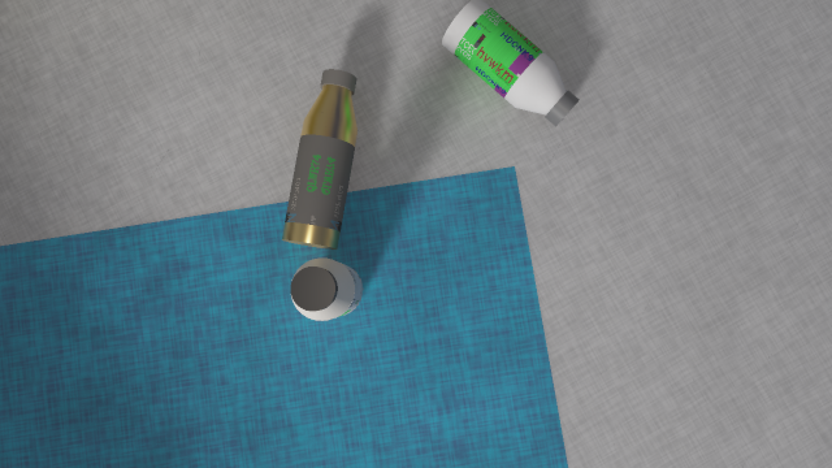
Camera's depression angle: 84 degrees
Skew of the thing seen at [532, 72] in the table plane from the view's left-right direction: 42 degrees
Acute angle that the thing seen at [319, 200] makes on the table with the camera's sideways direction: 81 degrees
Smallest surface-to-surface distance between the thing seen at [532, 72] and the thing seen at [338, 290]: 20.0 centimetres
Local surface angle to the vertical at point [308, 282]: 90 degrees
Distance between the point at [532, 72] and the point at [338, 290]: 24.4 centimetres
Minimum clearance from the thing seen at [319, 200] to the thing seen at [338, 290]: 1.1 centimetres
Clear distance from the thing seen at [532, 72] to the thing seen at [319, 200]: 8.2 centimetres
